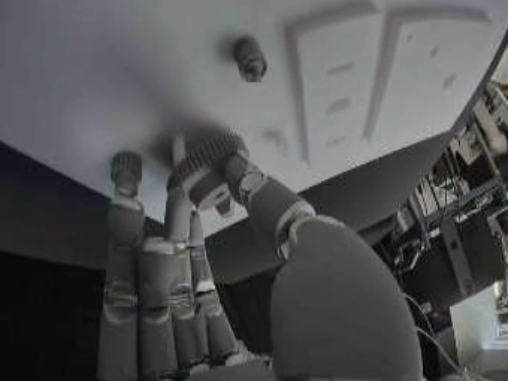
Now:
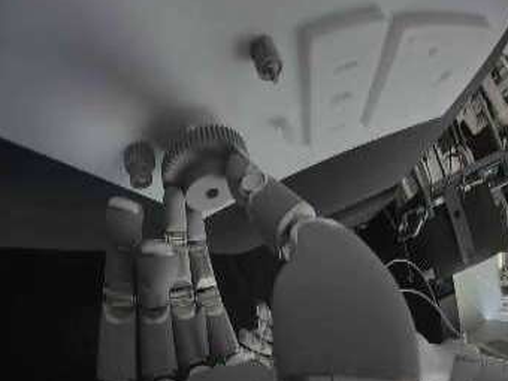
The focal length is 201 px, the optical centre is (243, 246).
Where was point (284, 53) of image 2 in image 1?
[269, 51]
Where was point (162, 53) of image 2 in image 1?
[141, 52]
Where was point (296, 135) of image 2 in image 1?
[293, 149]
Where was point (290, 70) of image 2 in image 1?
[279, 73]
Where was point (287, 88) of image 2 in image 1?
[278, 94]
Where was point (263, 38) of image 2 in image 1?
[247, 36]
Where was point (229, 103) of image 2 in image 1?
[216, 110]
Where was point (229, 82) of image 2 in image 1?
[214, 86]
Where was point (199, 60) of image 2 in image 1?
[180, 61]
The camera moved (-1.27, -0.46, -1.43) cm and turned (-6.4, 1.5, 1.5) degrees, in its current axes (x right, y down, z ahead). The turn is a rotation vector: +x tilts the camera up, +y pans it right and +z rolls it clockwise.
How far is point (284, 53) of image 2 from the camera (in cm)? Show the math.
Same point in image 1: (269, 51)
Lens distortion: too large to triangulate
Depth ~ 9.6 cm
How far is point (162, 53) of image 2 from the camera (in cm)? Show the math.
Same point in image 1: (141, 52)
Lens distortion: too large to triangulate
Depth ~ 7.6 cm
